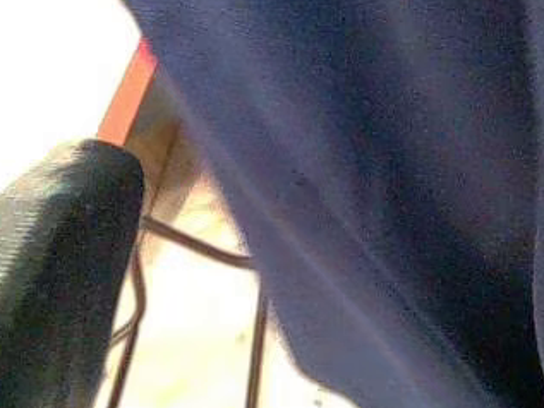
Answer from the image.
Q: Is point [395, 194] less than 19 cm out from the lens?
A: yes
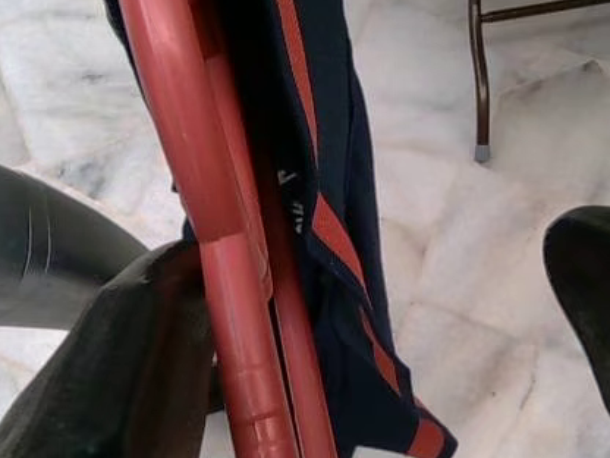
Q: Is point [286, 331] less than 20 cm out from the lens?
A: yes
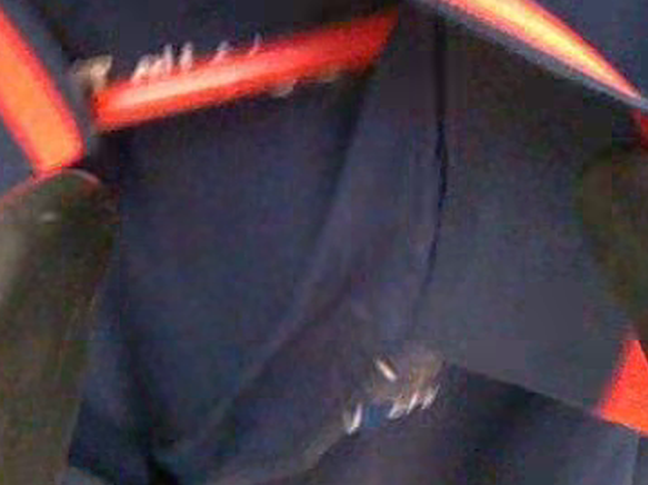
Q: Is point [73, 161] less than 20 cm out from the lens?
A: yes
